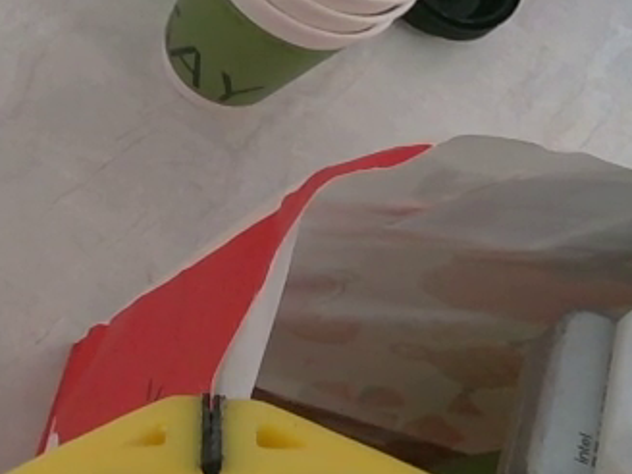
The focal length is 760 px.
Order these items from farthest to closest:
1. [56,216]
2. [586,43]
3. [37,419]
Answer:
[586,43] → [56,216] → [37,419]

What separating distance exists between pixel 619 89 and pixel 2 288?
448mm

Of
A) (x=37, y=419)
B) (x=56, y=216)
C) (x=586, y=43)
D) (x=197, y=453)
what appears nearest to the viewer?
(x=197, y=453)

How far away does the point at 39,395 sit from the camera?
1.032ft

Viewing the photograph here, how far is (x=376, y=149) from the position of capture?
0.439m

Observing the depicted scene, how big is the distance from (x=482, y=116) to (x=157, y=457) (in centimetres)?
43.9

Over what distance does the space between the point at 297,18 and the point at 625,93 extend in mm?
359

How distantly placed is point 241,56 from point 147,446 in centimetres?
26.9

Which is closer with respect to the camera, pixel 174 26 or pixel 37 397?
pixel 37 397

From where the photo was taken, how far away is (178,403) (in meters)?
0.088

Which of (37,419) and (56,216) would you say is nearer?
(37,419)

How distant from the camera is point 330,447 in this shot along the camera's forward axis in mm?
80

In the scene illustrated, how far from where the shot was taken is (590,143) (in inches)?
20.96

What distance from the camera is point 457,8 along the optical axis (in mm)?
476

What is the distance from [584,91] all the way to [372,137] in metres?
0.191

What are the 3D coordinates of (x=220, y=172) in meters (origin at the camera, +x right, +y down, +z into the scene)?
(-0.049, -0.033, 0.384)

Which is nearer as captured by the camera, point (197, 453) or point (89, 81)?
point (197, 453)

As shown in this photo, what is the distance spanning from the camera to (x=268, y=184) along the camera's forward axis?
1.301 ft

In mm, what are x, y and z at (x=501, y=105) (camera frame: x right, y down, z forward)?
(118, -85, 499)

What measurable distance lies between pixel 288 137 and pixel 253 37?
0.340ft

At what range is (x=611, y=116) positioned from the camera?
552 mm

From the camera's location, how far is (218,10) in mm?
309

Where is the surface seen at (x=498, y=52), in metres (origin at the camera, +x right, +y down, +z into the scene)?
(0.120, -0.122, 0.511)
